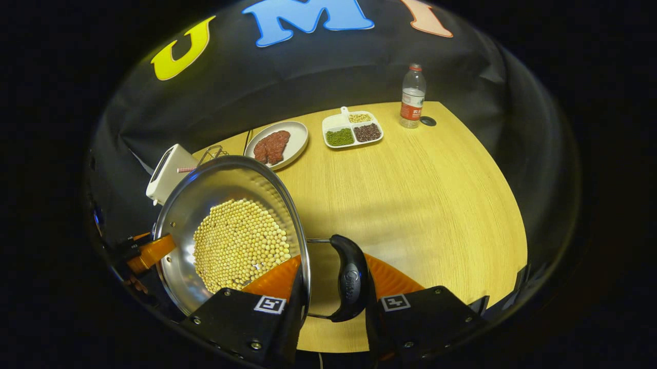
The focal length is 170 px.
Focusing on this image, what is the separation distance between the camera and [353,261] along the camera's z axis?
0.11 m

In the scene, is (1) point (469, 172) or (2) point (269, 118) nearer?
(1) point (469, 172)

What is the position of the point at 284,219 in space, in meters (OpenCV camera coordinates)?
(-0.052, 0.040, 0.181)

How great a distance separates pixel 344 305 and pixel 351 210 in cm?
24.5

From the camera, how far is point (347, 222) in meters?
0.31

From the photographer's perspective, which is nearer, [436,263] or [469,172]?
[436,263]

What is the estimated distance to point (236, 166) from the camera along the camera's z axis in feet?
0.58

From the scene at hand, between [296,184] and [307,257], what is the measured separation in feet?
0.98

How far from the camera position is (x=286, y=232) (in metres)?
0.18

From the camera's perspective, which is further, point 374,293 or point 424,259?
point 424,259

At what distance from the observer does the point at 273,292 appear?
0.07m

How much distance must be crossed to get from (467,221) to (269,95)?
0.68m

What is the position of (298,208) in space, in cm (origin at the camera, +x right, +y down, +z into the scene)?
(-6.8, 4.9, 35.5)

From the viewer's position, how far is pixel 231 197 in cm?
21.5

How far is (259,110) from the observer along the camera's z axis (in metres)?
0.50

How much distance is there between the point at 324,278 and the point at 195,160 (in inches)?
24.16

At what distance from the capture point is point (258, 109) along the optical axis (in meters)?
0.50
